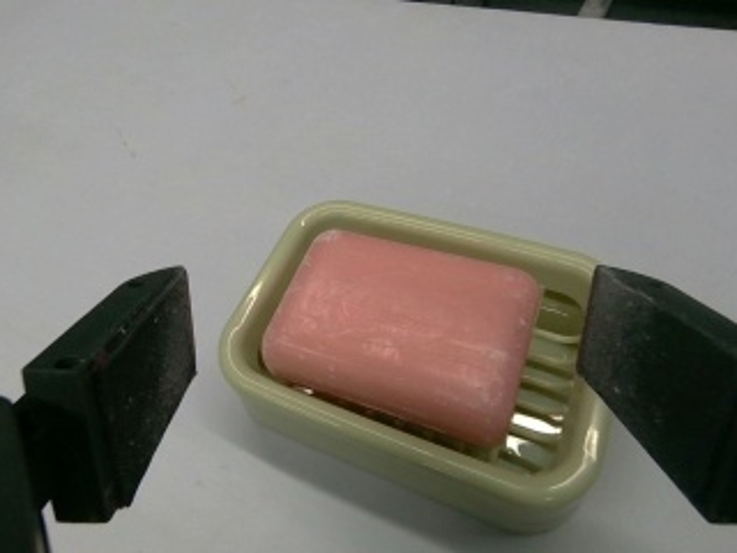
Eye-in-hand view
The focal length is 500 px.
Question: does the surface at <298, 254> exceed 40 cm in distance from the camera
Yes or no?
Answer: no

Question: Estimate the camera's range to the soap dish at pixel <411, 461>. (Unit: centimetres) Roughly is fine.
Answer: about 14 cm

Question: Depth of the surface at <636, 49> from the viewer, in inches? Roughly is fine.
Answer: about 11 in

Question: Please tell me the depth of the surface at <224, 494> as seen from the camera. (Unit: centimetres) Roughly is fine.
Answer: about 17 cm

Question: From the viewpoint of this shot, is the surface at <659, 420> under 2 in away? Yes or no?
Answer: no

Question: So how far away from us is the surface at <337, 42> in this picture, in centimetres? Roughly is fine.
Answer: about 32 cm

